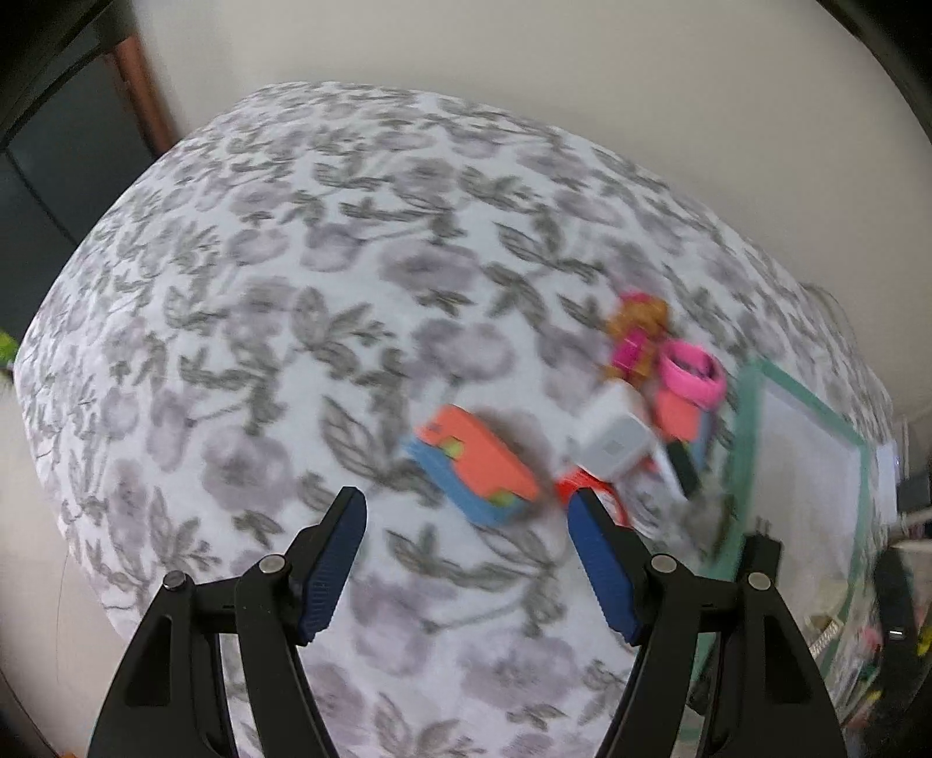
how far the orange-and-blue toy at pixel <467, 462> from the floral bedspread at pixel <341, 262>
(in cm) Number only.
18.1
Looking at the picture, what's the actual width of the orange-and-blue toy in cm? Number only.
4.1
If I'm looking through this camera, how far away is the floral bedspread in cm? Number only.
25.0
